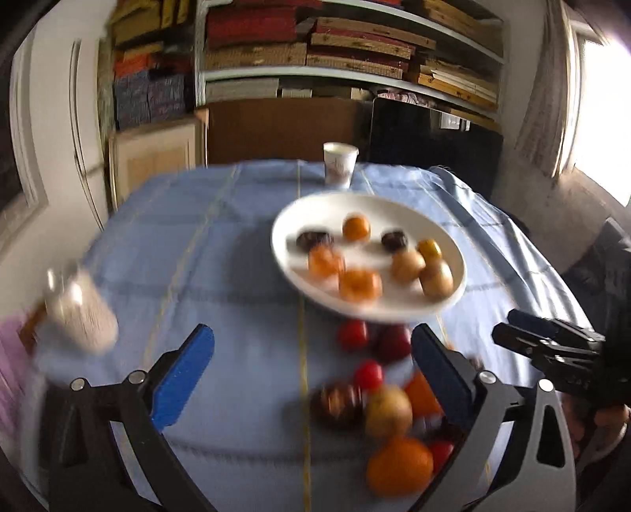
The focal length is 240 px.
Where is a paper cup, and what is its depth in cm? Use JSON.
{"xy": [340, 157], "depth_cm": 44.5}
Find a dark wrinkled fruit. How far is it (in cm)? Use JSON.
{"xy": [393, 240], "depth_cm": 31.6}
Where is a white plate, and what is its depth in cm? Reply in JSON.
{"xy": [320, 212], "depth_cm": 37.0}
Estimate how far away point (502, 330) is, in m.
0.144
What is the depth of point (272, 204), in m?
0.427
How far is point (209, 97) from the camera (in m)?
1.007
